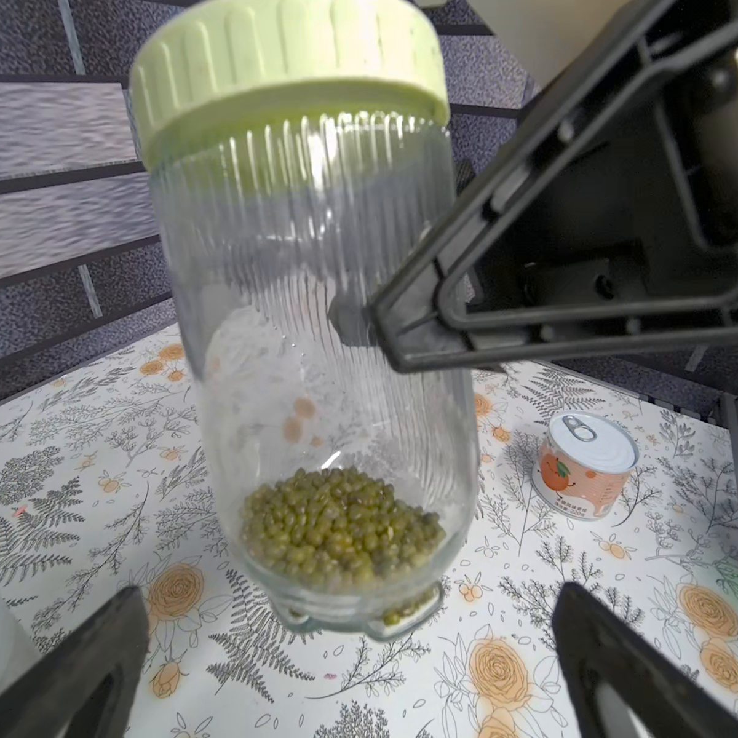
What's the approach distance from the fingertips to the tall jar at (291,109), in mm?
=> 29 mm
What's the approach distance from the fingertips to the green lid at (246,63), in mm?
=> 30 mm
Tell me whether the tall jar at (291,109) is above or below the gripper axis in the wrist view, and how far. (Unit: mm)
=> up 93 mm
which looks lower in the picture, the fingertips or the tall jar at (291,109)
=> the fingertips
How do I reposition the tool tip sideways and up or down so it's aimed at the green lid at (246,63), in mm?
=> left 18 mm, up 100 mm
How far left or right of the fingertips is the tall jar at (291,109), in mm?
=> left 10 mm
